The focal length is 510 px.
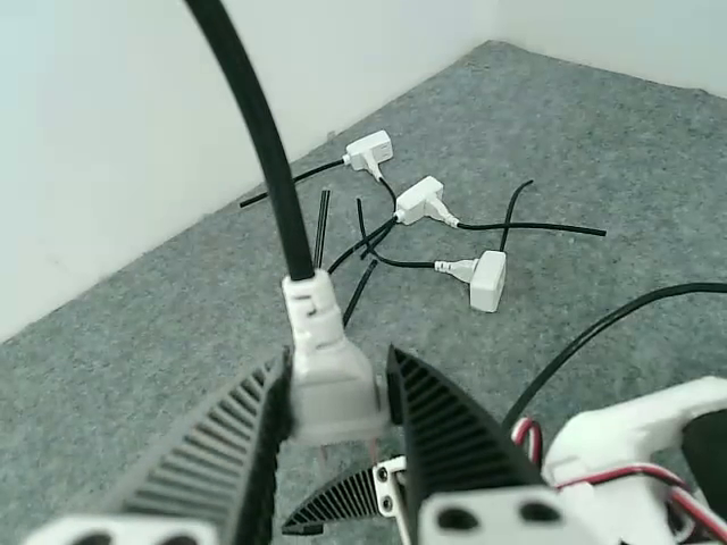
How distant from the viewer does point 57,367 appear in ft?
1.50

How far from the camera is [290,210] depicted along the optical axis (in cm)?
10.7

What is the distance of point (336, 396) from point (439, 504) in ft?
0.15

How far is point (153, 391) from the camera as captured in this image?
0.42 m

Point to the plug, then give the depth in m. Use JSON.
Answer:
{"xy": [331, 380], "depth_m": 0.116}

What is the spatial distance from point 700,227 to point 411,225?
10.16 inches

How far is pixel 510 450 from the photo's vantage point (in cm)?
8.9

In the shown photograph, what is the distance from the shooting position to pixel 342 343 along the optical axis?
0.12m

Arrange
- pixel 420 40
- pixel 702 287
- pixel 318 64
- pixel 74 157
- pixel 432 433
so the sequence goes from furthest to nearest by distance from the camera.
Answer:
pixel 420 40 → pixel 318 64 → pixel 74 157 → pixel 702 287 → pixel 432 433

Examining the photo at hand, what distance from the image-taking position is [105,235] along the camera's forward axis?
1.689 ft

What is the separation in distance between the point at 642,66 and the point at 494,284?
0.42 meters

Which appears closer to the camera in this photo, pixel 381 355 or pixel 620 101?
pixel 381 355

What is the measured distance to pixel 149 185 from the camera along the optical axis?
0.52 metres

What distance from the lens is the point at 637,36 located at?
2.034ft

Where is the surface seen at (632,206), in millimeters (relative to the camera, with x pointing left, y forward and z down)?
(-258, 490, -63)

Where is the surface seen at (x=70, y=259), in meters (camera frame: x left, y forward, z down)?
(0.282, 0.501, -0.013)

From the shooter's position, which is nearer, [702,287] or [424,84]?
[702,287]

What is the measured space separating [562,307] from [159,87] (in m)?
0.41
